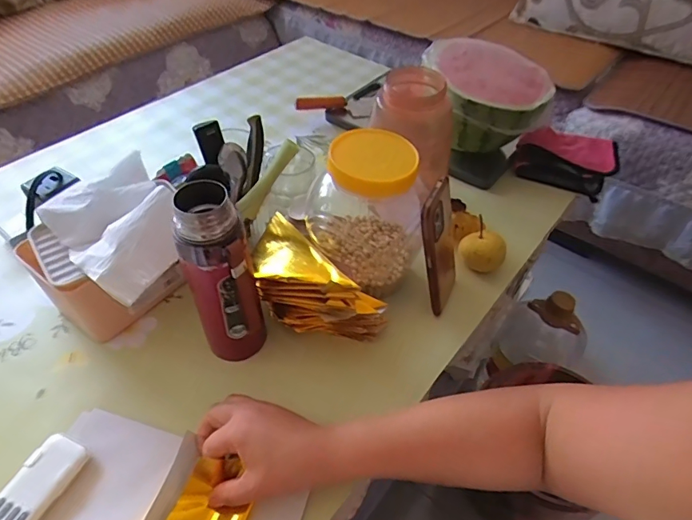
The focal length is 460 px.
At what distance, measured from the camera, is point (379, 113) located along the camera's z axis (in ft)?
1.88

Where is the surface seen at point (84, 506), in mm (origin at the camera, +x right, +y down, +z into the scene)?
(-237, 223, 411)

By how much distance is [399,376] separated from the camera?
529 mm

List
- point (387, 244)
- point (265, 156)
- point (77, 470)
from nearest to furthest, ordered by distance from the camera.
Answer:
point (77, 470), point (387, 244), point (265, 156)

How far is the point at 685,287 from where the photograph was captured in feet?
3.96

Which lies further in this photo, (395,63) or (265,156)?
(395,63)

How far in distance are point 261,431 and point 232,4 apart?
1431 millimetres

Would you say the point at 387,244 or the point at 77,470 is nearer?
the point at 77,470

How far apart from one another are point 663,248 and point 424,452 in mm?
1080

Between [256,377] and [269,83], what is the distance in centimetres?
63.1

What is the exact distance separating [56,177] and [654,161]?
45.49 inches

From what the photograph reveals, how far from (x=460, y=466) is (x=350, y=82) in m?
0.86

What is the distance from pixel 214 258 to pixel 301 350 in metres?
0.18

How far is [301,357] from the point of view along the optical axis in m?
0.54

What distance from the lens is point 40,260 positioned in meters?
0.49

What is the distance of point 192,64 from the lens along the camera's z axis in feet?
4.55

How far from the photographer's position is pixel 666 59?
4.428 feet

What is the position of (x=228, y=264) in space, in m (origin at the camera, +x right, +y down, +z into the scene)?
(-0.108, 0.004, 0.417)

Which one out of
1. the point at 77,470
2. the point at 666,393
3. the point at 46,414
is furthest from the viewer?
the point at 46,414

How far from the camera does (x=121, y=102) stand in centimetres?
128.2

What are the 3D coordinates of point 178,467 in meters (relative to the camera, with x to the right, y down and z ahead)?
(-0.158, 0.196, 0.429)

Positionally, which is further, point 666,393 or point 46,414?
point 46,414

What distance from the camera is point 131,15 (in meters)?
1.42
